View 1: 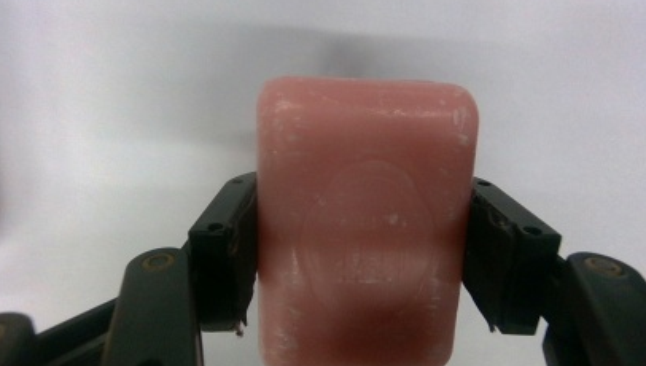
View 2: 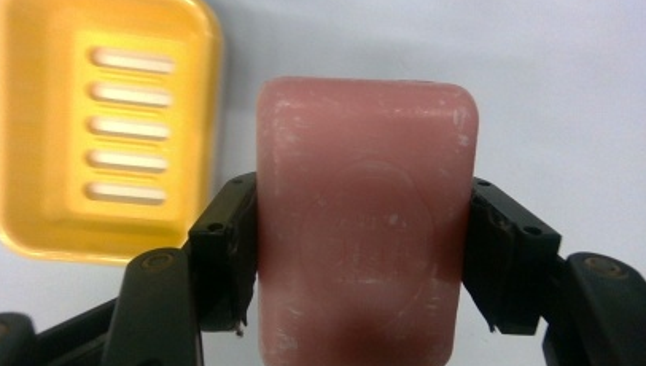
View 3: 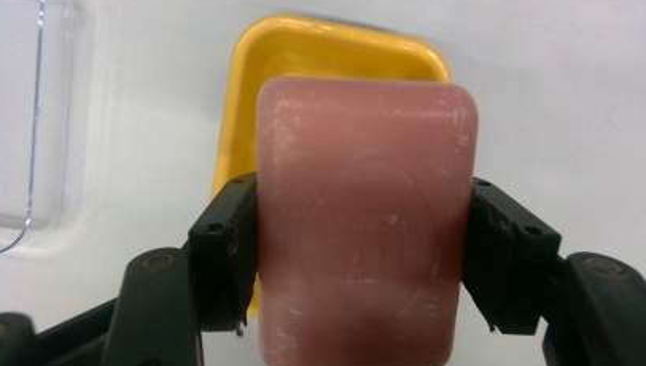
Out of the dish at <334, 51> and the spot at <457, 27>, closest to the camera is the dish at <334, 51>.
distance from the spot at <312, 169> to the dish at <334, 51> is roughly nine centimetres
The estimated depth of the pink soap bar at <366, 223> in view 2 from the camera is eight centimetres.
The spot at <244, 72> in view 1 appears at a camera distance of thirteen centimetres.
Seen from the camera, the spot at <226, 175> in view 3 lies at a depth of fifteen centimetres.
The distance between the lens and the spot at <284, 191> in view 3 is eight centimetres.
